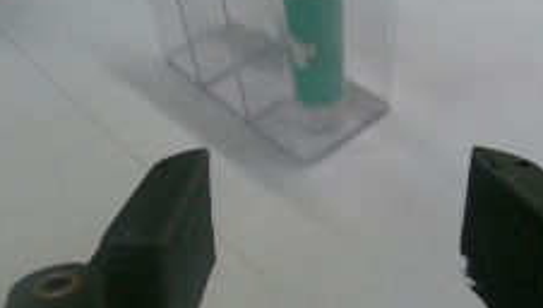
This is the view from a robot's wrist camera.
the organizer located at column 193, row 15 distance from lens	24 centimeters.
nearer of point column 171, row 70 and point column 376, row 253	Point column 376, row 253.
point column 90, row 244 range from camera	22 centimeters.
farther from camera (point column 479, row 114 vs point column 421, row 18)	Point column 421, row 18.
